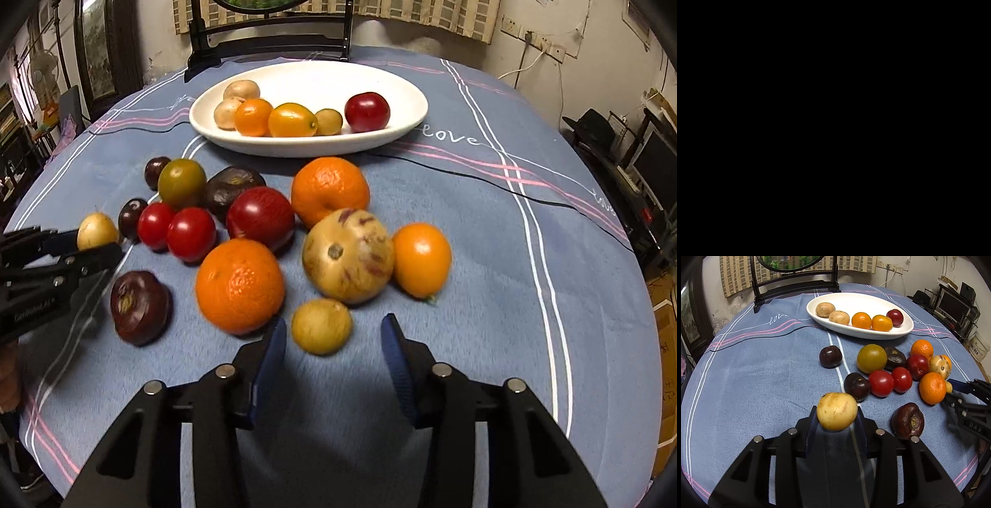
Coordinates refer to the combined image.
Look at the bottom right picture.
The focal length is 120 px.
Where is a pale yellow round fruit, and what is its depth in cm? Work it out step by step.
Location: (836, 407)
Edges: (816, 410), (857, 412)
Size in pixels = √((857 - 816)² + (412 - 410)²) = 41 px
Actual size ≈ 3.6 cm
Depth = focal length × actual size / size in pixels = 120 × 3.6 / 41 = 10.5 cm
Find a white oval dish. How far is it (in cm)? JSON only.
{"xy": [855, 300], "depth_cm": 30.7}
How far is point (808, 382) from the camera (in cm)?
14.7
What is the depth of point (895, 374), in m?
0.132
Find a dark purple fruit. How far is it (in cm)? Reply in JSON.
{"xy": [907, 421], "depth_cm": 10.0}
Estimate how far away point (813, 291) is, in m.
0.440
